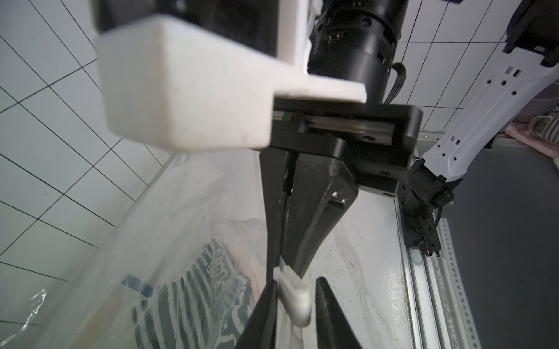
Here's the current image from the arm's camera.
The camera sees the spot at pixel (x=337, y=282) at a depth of 0.403 m.
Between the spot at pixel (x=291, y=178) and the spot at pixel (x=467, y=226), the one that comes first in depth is the spot at pixel (x=291, y=178).
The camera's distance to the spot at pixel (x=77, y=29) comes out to 0.422 m.
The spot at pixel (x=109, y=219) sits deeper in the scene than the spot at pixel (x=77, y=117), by 0.079 m.
